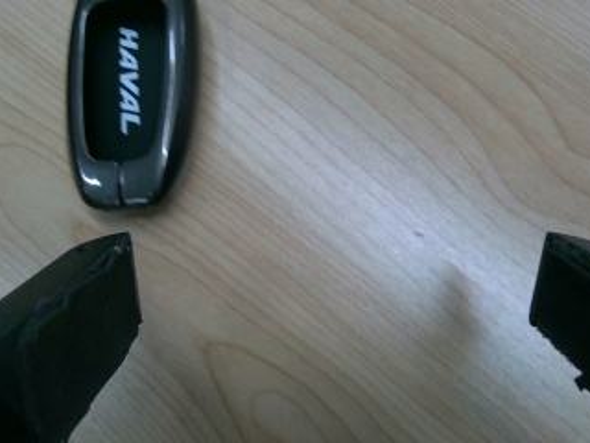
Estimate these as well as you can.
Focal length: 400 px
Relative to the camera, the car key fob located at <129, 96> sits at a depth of 12.7 centimeters.
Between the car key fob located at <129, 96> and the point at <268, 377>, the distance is 9.7 centimeters.
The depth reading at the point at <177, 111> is 11.9 centimeters.
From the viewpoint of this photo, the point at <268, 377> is 11.6 centimeters away.
